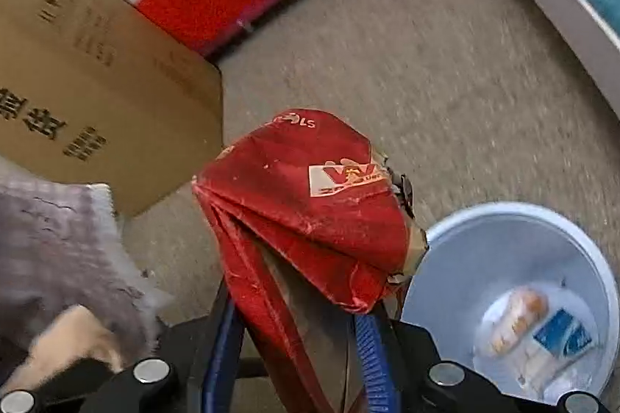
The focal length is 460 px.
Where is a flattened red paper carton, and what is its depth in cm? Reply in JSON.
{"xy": [313, 223], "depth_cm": 9.7}
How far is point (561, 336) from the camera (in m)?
0.509
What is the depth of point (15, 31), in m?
0.799
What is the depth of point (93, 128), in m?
1.060
